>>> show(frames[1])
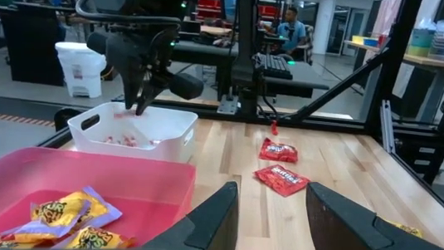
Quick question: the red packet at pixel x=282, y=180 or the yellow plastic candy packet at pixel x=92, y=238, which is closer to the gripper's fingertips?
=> the yellow plastic candy packet
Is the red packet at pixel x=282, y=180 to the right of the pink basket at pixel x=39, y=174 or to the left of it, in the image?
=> right
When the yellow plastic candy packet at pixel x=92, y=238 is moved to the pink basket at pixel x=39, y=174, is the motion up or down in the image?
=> up
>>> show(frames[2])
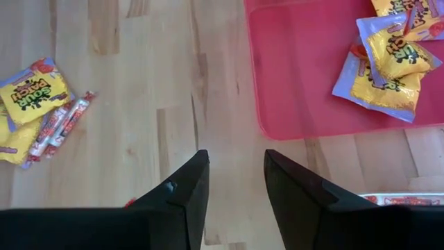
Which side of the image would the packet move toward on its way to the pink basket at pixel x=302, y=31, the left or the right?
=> right
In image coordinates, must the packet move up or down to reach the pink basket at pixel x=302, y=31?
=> up
